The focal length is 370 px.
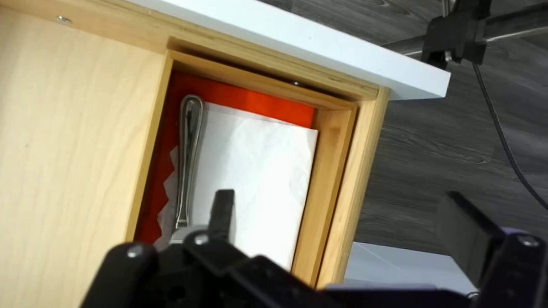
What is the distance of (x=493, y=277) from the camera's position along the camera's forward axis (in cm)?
9.2

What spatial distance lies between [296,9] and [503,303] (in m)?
1.131

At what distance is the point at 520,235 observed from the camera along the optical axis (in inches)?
4.87

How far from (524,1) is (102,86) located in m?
1.586

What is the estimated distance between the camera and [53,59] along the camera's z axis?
0.927 feet

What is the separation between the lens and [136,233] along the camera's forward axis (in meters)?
0.265

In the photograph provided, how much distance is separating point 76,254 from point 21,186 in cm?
6.9

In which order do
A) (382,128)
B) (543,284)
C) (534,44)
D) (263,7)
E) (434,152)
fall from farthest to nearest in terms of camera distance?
1. (534,44)
2. (434,152)
3. (382,128)
4. (263,7)
5. (543,284)

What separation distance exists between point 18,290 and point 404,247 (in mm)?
1271

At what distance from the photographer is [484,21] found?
0.268 m

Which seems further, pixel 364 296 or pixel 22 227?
pixel 22 227

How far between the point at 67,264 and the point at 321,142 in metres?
0.237

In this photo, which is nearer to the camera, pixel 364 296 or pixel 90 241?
pixel 364 296

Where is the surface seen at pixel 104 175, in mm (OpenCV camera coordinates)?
(-139, 18, 303)

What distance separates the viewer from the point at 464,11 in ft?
0.907

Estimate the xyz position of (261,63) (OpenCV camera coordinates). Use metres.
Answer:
(-0.009, -0.062, 0.260)

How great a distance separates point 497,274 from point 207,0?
7.80 inches

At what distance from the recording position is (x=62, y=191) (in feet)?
0.964

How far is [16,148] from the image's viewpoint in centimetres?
28.1

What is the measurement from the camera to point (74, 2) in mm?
226

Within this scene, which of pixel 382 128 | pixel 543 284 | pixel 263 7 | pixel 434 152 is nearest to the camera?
pixel 543 284

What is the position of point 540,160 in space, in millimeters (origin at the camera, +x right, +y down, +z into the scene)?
(1056, 25, 1503)

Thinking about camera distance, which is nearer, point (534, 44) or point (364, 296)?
point (364, 296)
